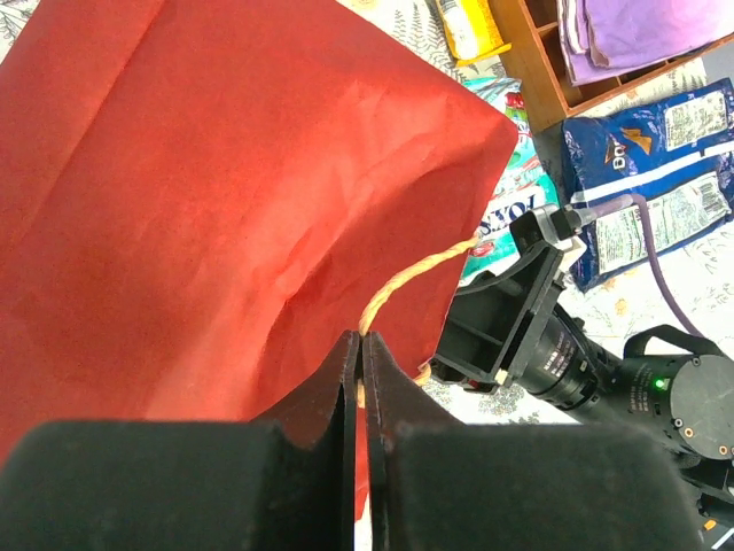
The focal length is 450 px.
Input: Would you say the surface at <616, 136> sits under 30 centimetres away from the camera? (yes/no)
Output: No
Input: Can you tell how far the surface at <623, 85> is from the camera (centimeters)?
Output: 46.4 centimetres
Input: dist the surface at <247, 294> to the surface at <671, 138> (centimeters)?
Output: 55.3 centimetres
Input: I'd like the distance from the camera to the surface at <196, 366>. [centimeters]
Output: 21.6 centimetres
Input: how far is the surface at <623, 85> from the surface at <616, 136> in real life
[centimeters]
Output: 5.1 centimetres
Input: Estimate the distance from the camera to the surface at <169, 349>. [centimeters]
Output: 21.3 centimetres
Input: I need to know if the surface at <247, 294> is closer than 10 centimetres to the camera. (yes/no)
Output: No
Input: what is distance between the surface at <169, 349> and the surface at <414, 389>
[centimeters]
Output: 16.1 centimetres
